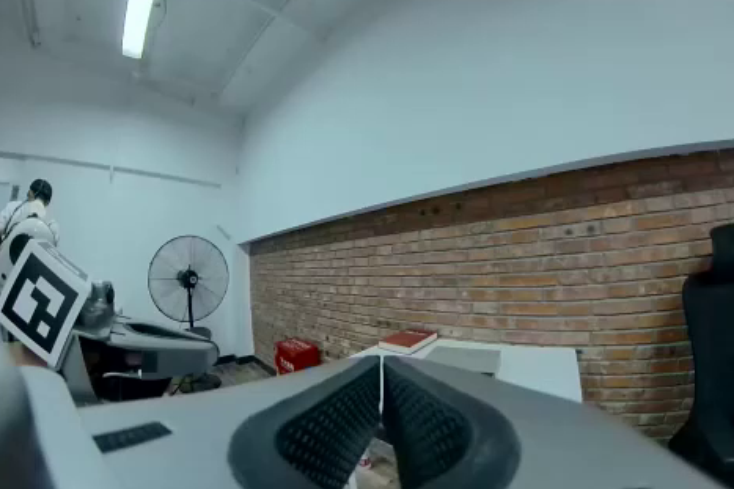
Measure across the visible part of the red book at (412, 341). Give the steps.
Physical span: about 21.8 cm
Opposite edges: (379, 341), (431, 341)
Span in pixels = 431 - 379 = 52 px
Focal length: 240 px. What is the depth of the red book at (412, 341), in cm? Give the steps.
Depth = focal length * physical span / span in pixels = 240 * 21.8 / 52 = 100.6 cm
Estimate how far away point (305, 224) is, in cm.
154.3
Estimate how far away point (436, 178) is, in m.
0.97
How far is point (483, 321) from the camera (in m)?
0.93
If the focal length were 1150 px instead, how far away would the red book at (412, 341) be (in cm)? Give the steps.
Depth = focal length * physical span / span in pixels = 1150 * 21.8 / 52 = 482.1 cm
